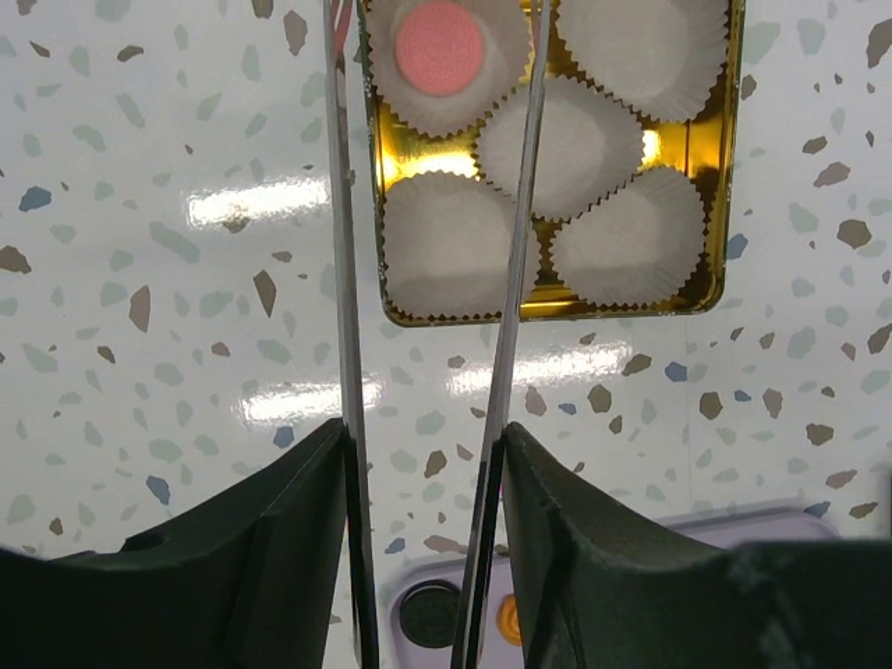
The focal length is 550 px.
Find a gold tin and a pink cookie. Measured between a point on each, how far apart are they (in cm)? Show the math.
Gold tin: pixel (725, 167), depth ≈ 25.9 cm
Pink cookie: pixel (438, 45), depth ≈ 27.1 cm
Difference across the image ≈ 15.3 cm
Depth difference = 27.1 - 25.9 = 1.2 cm
Straight-line distance = sqrt(difference across the image^2 + depth difference^2) = sqrt(15.3^2 + 1.2^2) = 15.3 cm
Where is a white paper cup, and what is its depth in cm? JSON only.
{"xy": [406, 105], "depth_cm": 26.8}
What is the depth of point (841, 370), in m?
0.338
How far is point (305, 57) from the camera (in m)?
0.285
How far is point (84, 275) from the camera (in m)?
0.309
